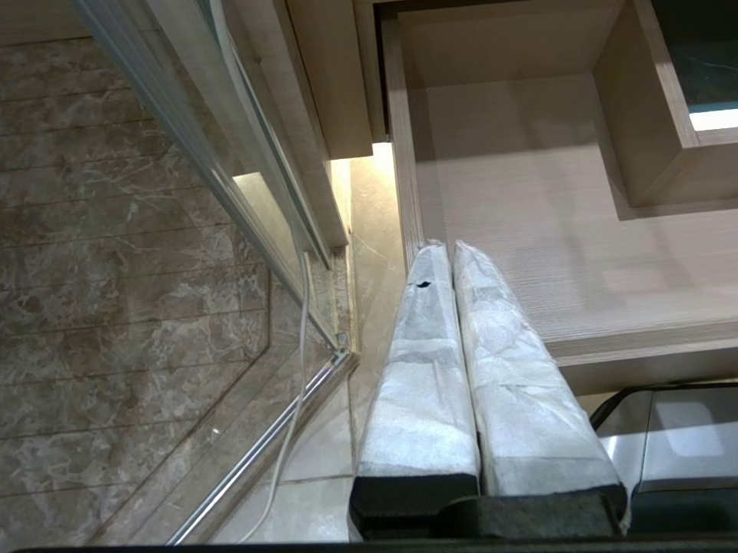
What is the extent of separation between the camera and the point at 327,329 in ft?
2.05

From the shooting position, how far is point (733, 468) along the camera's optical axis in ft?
1.44

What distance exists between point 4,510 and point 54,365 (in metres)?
0.18

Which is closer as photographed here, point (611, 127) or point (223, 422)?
point (611, 127)

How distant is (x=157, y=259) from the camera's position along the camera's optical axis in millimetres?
741

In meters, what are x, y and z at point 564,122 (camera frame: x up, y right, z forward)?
(0.179, 0.224, 0.563)

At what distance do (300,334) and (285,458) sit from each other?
166 millimetres

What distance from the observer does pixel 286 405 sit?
2.152ft

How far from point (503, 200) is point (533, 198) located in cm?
3.4

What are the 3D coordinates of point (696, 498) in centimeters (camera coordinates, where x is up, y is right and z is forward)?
(-20.8, 30.5, 43.7)

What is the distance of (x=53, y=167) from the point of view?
80.0 cm

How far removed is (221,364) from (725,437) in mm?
594

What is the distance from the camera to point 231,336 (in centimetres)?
69.7

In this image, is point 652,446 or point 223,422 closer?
point 652,446

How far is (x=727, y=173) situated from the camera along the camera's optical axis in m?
0.47

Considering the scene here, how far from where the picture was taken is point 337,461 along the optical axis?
66.2 centimetres

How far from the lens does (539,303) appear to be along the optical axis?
49.4cm

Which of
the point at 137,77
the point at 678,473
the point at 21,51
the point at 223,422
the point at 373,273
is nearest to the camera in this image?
the point at 137,77

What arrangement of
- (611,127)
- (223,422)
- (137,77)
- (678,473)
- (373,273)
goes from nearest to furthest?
1. (137,77)
2. (678,473)
3. (611,127)
4. (223,422)
5. (373,273)

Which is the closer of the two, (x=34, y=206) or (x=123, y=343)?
(x=123, y=343)

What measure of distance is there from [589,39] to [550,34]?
47 mm

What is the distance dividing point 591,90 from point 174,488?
69.8 centimetres

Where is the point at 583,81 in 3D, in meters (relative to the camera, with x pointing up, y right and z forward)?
(0.232, 0.253, 0.576)
